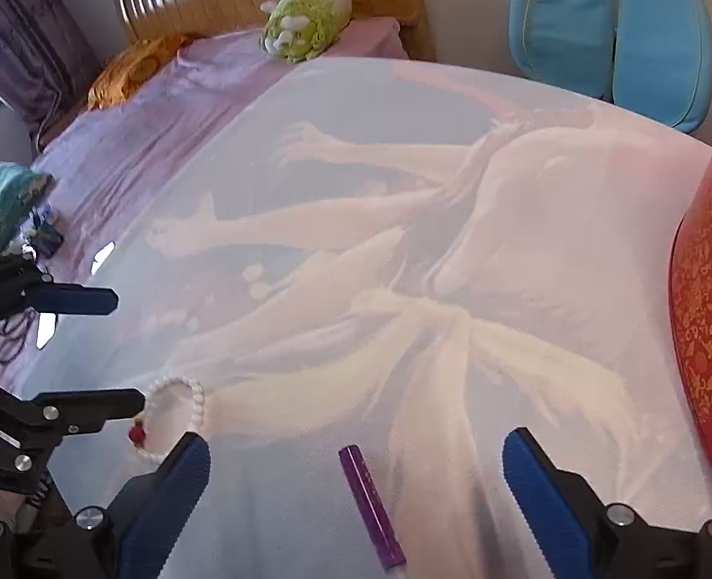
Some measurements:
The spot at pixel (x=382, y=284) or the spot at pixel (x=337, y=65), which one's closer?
The spot at pixel (x=382, y=284) is the nearer one.

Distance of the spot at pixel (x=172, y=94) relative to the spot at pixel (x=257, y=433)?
Approximately 53.6 in.

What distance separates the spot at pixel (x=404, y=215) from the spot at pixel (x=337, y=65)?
Approximately 10.1 in.

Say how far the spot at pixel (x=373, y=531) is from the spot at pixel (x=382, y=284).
It comes to 5.1 in.

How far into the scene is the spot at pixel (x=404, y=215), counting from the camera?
About 9.6 in.

